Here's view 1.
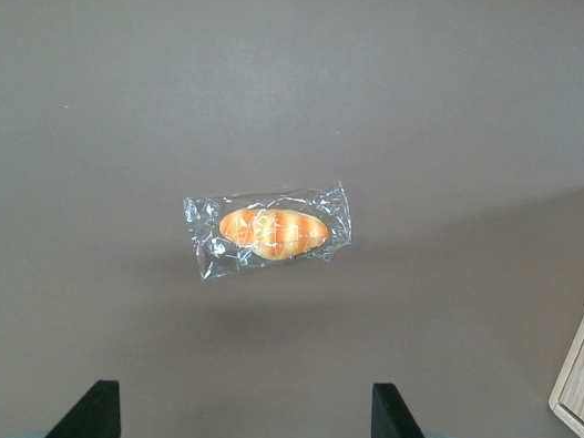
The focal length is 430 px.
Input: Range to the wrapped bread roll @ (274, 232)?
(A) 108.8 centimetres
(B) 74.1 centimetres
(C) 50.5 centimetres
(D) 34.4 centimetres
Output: C
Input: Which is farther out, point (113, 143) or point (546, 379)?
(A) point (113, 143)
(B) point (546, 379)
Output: B
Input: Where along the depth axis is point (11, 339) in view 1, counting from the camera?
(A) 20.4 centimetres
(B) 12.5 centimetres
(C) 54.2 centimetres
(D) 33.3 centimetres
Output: C
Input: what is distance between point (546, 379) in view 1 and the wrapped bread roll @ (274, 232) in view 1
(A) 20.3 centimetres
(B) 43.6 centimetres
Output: B
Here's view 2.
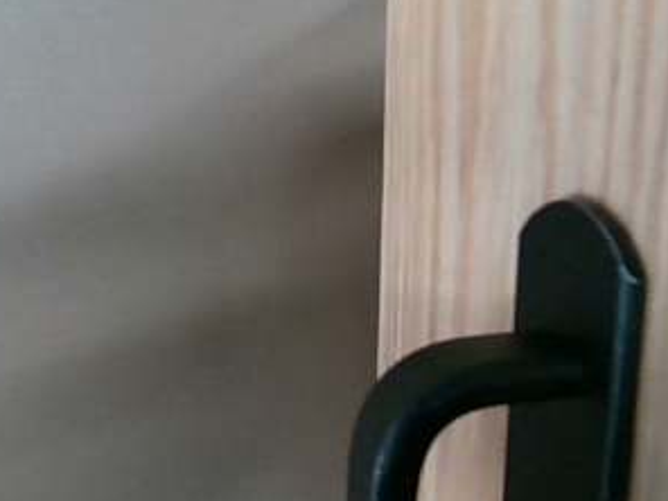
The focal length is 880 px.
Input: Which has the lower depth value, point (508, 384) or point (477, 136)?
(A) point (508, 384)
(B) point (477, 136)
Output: A
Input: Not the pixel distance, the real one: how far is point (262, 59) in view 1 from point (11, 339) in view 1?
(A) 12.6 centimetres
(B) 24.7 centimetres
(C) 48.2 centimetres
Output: C
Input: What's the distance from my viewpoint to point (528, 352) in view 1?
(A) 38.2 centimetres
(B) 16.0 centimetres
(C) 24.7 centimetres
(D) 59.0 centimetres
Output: D
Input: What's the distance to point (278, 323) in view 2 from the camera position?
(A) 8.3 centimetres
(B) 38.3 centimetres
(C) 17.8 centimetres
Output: B
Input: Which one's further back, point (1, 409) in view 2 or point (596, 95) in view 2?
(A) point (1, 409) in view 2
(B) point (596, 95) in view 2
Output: A
